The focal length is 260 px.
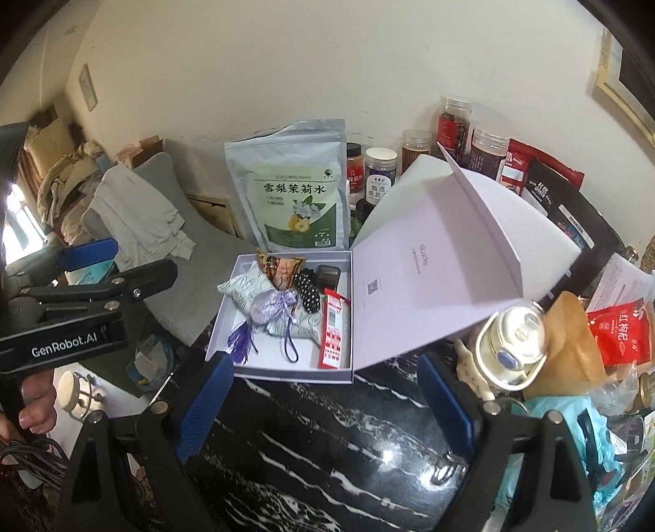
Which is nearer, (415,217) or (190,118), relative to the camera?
(415,217)

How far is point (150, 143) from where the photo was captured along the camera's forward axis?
2.859 ft

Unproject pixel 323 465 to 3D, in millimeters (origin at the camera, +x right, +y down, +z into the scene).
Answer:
(-5, 273, 271)

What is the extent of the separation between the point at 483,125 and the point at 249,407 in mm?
637

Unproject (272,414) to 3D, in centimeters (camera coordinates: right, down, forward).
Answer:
(-8.3, 22.2, 32.8)

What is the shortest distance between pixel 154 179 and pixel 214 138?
30.5cm

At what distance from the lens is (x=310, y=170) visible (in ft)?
1.17

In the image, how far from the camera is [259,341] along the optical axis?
413 millimetres

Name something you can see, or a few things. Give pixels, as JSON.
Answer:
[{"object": "window", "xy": [14, 216]}]

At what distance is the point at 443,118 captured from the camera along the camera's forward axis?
14.39 inches

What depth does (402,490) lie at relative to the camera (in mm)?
232

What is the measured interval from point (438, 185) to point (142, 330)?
122.8 centimetres

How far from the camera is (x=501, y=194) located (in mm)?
247

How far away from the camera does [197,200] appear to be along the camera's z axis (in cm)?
104.3

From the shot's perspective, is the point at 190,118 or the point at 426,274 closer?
the point at 426,274

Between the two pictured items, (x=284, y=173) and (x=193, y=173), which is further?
(x=193, y=173)

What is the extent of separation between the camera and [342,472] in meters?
0.26

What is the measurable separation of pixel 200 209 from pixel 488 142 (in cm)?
112.3
